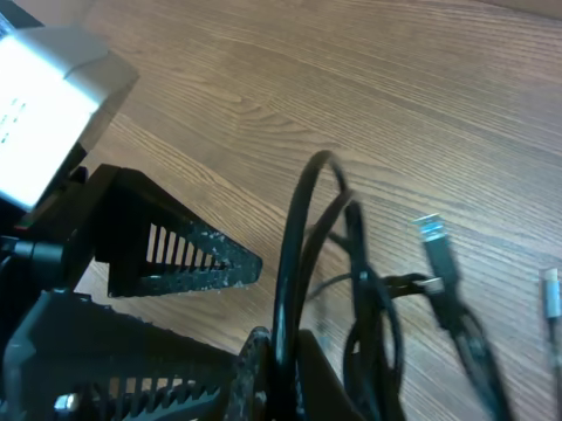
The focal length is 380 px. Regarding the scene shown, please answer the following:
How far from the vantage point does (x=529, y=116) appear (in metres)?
0.44

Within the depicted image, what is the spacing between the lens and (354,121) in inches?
20.49

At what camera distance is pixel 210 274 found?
0.19 meters

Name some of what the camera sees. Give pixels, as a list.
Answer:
- cables [301, 253]

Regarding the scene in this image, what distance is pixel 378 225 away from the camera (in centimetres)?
47.5

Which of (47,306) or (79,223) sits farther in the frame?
(79,223)

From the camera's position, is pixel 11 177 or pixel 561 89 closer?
pixel 11 177

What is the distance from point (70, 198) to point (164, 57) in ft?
2.03

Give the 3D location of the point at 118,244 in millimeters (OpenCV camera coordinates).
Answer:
(-77, 16, 182)

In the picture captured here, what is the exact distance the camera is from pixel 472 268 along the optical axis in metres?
0.42

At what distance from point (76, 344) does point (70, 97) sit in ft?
0.21

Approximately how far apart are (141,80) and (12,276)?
0.65 meters

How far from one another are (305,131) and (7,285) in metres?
0.46

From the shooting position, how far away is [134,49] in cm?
72.7

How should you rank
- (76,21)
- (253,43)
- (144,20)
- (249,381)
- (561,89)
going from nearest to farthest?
(249,381) → (561,89) → (253,43) → (144,20) → (76,21)

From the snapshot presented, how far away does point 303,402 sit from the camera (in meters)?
0.06

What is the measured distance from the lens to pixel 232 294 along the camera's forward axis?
53.0cm

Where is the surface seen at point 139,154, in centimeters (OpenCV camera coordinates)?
(-24.2, -9.6, 65.7)
